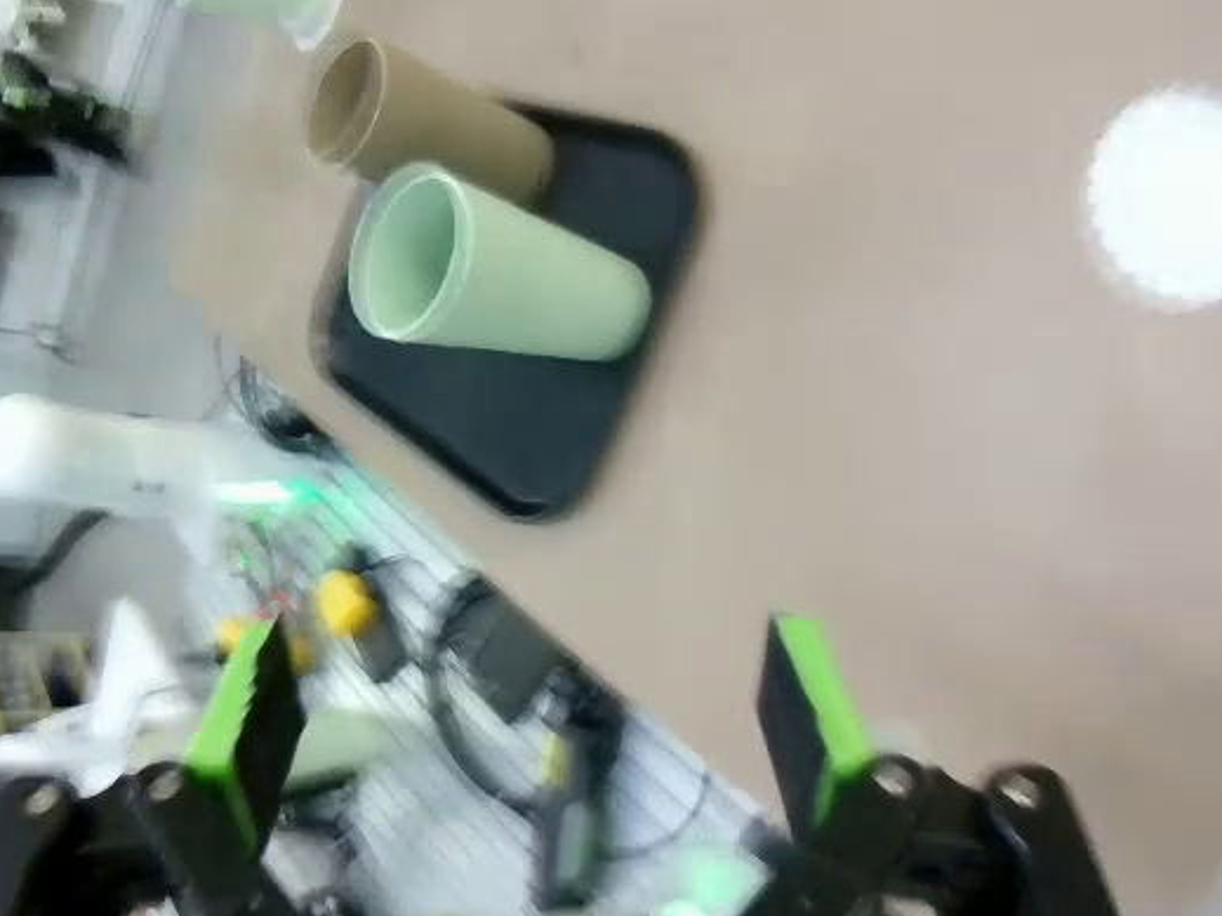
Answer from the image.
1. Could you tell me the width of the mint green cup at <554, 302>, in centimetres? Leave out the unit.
7.4
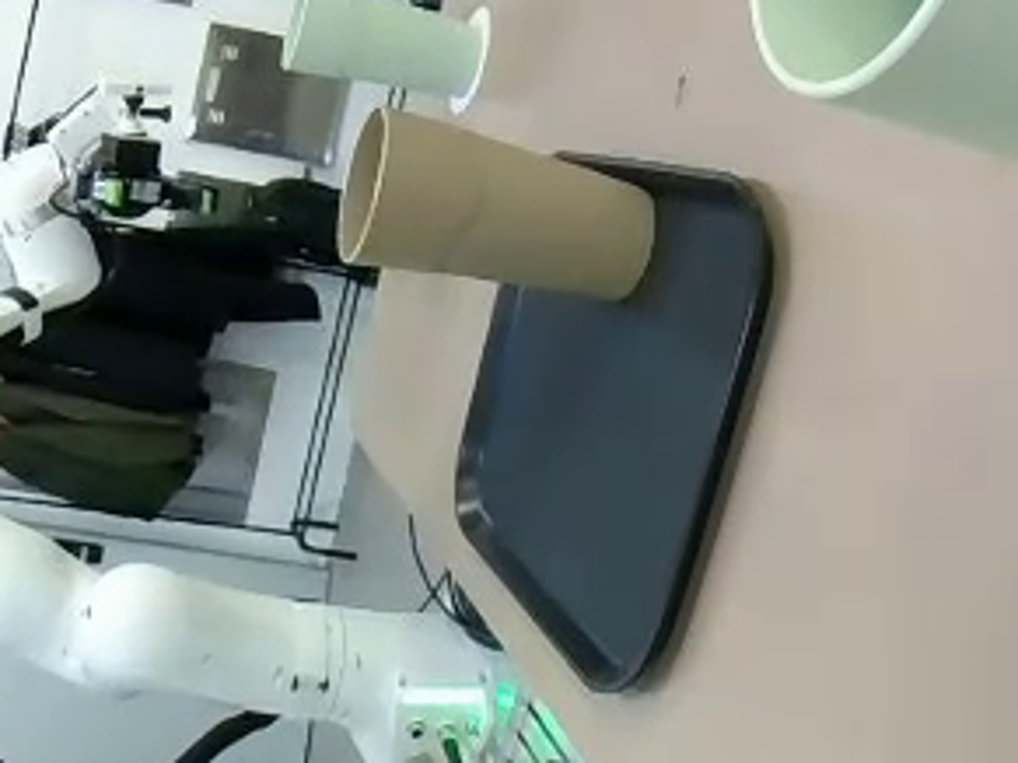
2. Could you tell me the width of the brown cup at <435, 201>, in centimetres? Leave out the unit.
7.2
